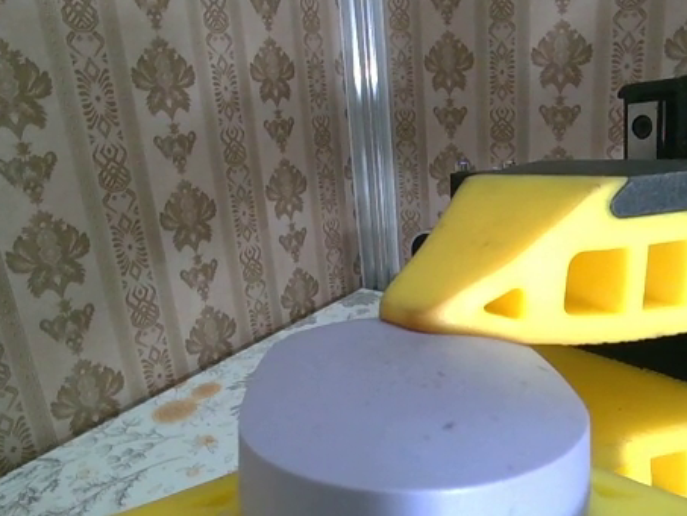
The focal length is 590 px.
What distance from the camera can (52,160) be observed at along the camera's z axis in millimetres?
516

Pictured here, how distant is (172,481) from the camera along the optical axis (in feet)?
1.510

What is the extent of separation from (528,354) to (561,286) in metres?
0.014

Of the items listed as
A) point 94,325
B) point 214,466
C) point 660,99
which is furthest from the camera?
point 94,325

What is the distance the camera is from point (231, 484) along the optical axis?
82 millimetres

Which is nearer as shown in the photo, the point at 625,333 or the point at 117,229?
the point at 625,333

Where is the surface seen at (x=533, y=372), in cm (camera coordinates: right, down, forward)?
(2.3, 1.4, 7.1)

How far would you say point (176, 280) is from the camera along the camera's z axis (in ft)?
2.034

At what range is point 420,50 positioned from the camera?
0.736 meters

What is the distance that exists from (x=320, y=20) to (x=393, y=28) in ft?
0.305

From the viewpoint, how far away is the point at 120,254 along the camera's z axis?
570mm

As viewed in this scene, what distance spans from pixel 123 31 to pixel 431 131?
1.228ft

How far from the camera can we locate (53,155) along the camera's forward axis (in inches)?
20.34

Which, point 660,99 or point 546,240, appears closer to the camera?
point 546,240

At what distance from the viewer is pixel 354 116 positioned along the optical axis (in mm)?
793

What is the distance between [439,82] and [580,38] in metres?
0.181

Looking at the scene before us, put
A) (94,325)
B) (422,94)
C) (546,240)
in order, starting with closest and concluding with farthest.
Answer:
1. (546,240)
2. (94,325)
3. (422,94)

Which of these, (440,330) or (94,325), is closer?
(440,330)

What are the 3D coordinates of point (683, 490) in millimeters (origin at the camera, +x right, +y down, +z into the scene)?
(58, 40, 93)

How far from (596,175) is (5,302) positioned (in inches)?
20.43

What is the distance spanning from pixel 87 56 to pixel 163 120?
3.37 inches

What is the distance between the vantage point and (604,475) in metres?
0.075

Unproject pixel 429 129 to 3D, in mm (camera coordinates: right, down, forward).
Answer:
(112, -165, 759)
